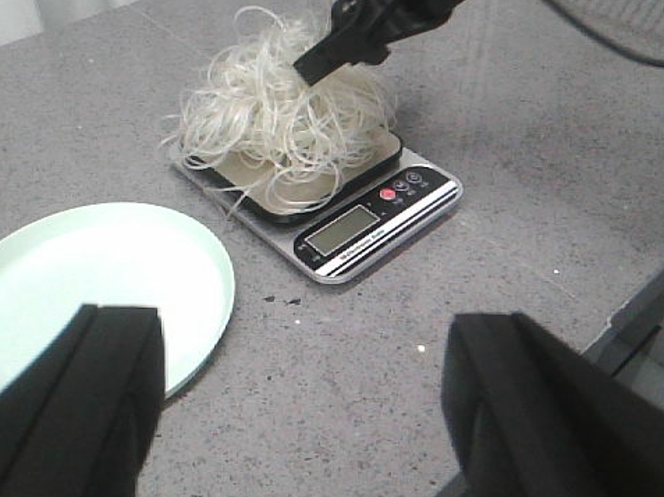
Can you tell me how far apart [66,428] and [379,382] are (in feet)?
1.13

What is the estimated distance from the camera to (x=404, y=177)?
0.52 metres

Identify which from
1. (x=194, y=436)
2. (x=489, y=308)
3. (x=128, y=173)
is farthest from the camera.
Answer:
(x=128, y=173)

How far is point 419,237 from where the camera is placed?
50.4 centimetres

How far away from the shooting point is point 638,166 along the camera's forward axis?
22.13 inches

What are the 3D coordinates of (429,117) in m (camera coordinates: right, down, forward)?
(0.088, -0.119, 0.614)

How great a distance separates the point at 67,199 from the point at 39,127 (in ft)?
0.38

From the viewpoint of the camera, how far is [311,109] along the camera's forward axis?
476 millimetres

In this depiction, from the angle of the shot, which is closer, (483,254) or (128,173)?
(483,254)

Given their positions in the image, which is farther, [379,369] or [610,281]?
[610,281]

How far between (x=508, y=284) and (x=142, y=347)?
1.313ft

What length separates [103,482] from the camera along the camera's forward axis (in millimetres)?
82

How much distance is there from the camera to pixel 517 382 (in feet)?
0.32

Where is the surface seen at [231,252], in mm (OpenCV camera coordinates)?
(-72, 3, 492)

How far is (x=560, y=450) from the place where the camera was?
86 mm

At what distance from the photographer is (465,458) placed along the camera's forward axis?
0.344 feet

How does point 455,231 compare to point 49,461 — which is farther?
point 455,231

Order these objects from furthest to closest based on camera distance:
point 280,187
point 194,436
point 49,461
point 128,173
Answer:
1. point 128,173
2. point 280,187
3. point 194,436
4. point 49,461

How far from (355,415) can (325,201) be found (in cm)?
15.3

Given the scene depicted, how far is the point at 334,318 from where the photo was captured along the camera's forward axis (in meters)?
0.45

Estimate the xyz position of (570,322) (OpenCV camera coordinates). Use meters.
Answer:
(0.152, 0.046, 0.448)

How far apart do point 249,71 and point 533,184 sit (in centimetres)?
24.1

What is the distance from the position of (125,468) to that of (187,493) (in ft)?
0.97
